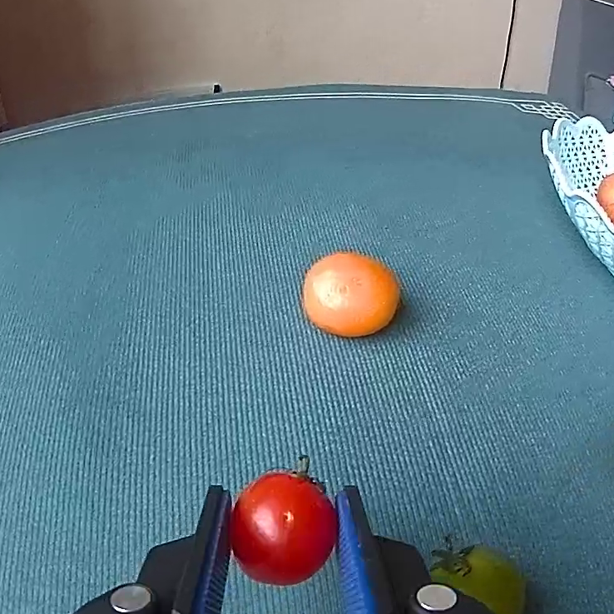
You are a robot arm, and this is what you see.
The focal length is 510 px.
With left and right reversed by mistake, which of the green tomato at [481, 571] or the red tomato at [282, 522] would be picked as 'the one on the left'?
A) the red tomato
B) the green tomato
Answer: B) the green tomato
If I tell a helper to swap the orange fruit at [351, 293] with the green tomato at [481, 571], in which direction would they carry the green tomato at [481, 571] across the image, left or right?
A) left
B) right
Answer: A) left
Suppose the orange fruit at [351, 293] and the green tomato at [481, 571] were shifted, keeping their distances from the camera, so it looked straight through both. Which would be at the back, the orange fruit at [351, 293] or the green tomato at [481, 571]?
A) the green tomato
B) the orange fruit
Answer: B) the orange fruit
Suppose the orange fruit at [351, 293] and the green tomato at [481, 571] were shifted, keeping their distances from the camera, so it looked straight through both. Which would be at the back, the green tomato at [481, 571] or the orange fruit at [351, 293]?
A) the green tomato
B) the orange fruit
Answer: B) the orange fruit
